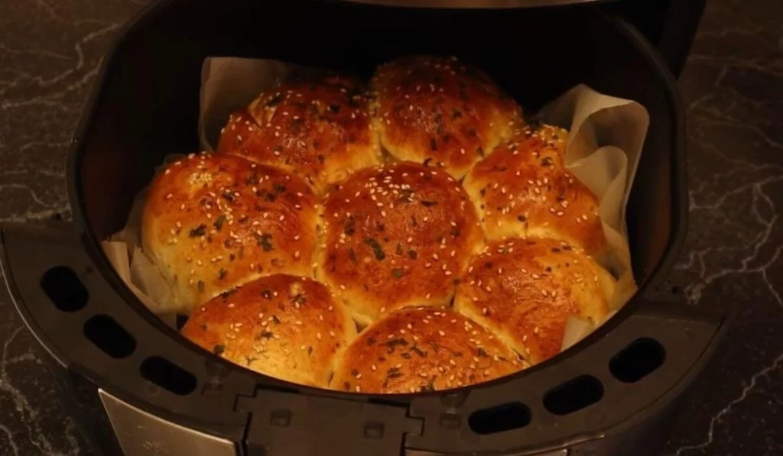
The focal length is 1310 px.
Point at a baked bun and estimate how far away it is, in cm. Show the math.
Location: (422, 354)
Edge pixels: (337, 360), (513, 351)
Size in the image = sqrt((513 - 337)^2 + (360 - 351)^2) = 176 px
Actual size ≈ 6.6 cm
Depth = focal length * actual size / size in the image = 1310 * 6.6 / 176 = 49.1 cm
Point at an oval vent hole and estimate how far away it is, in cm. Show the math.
Location: (499, 418)
Edge pixels: (467, 424), (529, 413)
Size in the image = sqrt((529 - 467)^2 + (424 - 413)^2) = 63 px
Actual size ≈ 2.1 cm
Depth = focal length * actual size / size in the image = 1310 * 2.1 / 63 = 43.7 cm
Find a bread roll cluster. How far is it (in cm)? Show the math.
Location: (381, 231)
Edge pixels: (141, 231), (604, 239)
Size in the image = sqrt((604 - 141)^2 + (239 - 231)^2) = 463 px
Actual size ≈ 19.0 cm
Depth = focal length * actual size / size in the image = 1310 * 19.0 / 463 = 53.8 cm
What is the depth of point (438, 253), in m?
0.536
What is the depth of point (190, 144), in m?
0.601
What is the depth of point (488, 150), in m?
0.584
